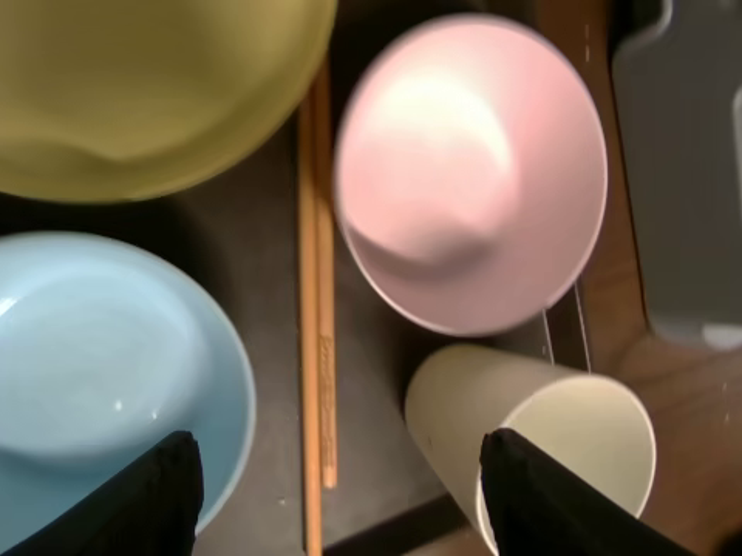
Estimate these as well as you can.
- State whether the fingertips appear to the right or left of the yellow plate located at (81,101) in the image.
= right
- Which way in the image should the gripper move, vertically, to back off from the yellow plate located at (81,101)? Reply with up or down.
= down
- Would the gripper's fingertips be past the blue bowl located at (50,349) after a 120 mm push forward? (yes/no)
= yes
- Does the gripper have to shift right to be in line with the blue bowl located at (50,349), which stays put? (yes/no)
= no
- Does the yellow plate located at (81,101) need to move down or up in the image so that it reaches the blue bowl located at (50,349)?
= down
